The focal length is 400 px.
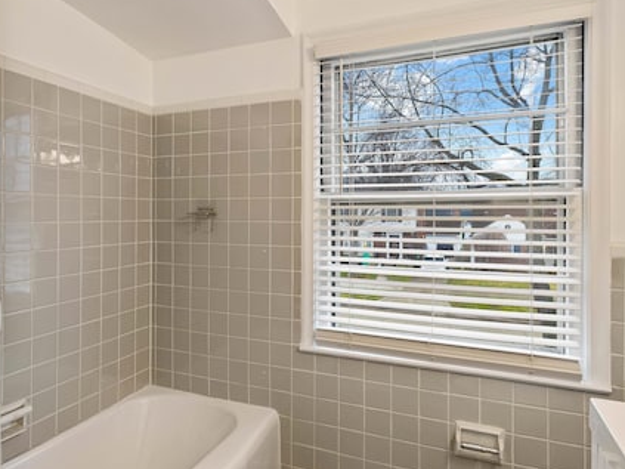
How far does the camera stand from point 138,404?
1998 mm

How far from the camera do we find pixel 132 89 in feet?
6.61

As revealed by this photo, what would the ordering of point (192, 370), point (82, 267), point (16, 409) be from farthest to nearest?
point (192, 370)
point (82, 267)
point (16, 409)

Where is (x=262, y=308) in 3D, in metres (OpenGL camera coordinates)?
(-0.26, -0.36, -1.95)

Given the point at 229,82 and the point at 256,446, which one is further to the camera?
the point at 229,82

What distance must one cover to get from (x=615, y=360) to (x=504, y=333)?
354 millimetres

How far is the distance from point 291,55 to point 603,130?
1.31 metres

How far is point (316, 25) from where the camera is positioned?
182 centimetres

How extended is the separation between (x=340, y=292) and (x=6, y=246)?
1.39 metres

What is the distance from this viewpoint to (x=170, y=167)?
2.11 m

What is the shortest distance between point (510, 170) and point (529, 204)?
155 millimetres

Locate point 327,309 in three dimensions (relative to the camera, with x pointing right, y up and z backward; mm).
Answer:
(62, -354, -1894)

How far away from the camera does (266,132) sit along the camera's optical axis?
75.0 inches

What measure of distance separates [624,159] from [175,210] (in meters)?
1.96

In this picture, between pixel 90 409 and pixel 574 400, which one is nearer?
pixel 574 400

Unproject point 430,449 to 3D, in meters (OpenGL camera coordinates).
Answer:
(0.48, -0.89, -1.71)

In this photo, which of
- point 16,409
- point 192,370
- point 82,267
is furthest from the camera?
point 192,370

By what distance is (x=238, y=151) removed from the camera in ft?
6.43

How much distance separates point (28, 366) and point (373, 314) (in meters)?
1.46

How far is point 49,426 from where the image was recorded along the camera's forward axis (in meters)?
1.64

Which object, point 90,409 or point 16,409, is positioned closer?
point 16,409

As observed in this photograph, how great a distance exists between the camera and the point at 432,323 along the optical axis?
5.75 ft

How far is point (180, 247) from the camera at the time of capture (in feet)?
6.87
